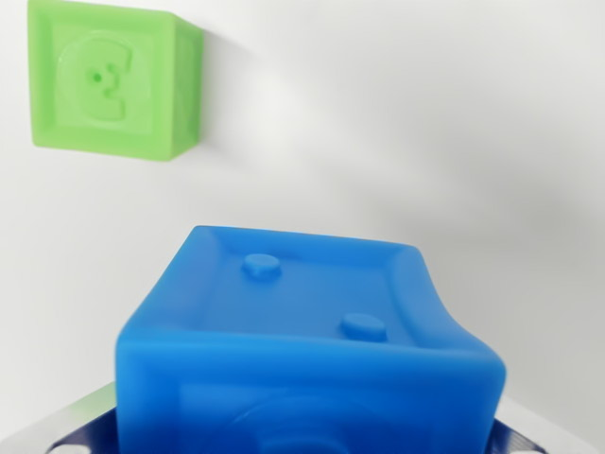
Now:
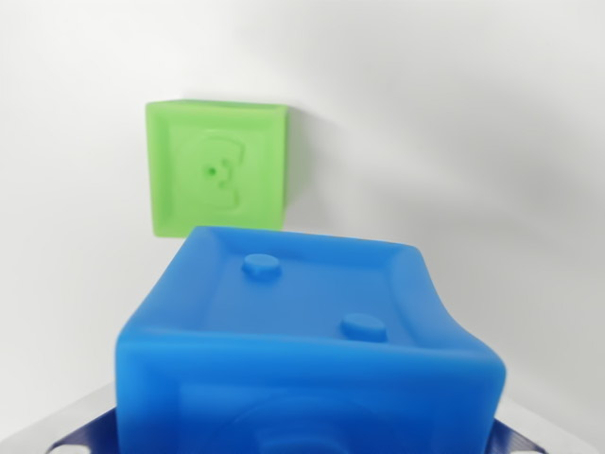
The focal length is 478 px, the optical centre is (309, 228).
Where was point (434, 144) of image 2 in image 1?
[354, 82]
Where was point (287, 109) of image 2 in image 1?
[198, 30]
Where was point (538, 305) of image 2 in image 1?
[457, 263]
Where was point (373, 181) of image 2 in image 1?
[290, 118]
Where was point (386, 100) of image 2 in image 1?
[305, 31]
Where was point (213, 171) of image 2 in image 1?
[98, 77]
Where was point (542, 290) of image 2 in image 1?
[461, 247]
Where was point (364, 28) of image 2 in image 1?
out of view
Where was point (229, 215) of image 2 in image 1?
[115, 127]
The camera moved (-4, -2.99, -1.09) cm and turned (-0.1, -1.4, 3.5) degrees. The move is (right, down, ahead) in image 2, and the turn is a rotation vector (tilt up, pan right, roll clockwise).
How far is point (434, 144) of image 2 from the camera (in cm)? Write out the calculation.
Same point in image 1: (354, 82)
Lens distortion: small
Corrected for the turn = (354, 82) rotated by (0.1, 1.4, -3.5) degrees = (357, 78)
Disparity in x = 357 - 434 = -77 px
Pixels from centre = 357 - 309 = 48 px
Depth = (focal length × move right - pixels from centre × move ahead) / disparity = (478 × (-4) - 48 × (-1.09)) / (-77) = (-1912 - (-52.32)) / (-77) = -1859.68 / (-77) = 24.2 cm
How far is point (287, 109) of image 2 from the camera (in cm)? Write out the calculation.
Same point in image 1: (198, 30)
Lens distortion: small
Corrected for the turn = (198, 30) rotated by (0.1, 1.4, -3.5) degrees = (198, 37)
Disparity in x = 198 - 287 = -89 px
Pixels from centre = 198 - 309 = -111 px
Depth = (focal length × move right - pixels from centre × move ahead) / disparity = (478 × (-4) - (-111) × (-1.09)) / (-89) = (-1912 - 120.99) / (-89) = -2032.99 / (-89) = 22.8 cm
